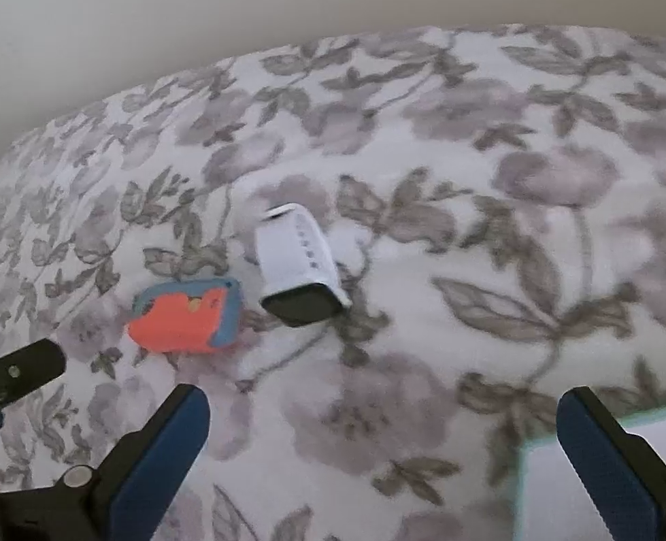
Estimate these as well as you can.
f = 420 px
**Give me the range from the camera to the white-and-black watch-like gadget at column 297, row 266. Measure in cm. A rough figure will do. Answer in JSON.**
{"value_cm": 17}

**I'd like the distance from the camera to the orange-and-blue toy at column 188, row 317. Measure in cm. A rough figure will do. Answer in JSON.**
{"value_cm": 21}

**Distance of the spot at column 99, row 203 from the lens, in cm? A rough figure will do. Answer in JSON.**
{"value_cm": 34}

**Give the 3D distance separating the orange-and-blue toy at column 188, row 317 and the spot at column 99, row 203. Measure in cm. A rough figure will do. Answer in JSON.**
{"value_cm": 21}

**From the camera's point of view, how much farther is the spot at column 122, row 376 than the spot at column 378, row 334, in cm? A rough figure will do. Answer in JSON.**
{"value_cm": 5}

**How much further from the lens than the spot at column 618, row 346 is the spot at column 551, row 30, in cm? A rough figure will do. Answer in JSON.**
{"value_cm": 10}

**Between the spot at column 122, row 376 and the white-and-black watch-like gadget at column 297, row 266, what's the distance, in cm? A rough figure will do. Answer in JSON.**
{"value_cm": 16}

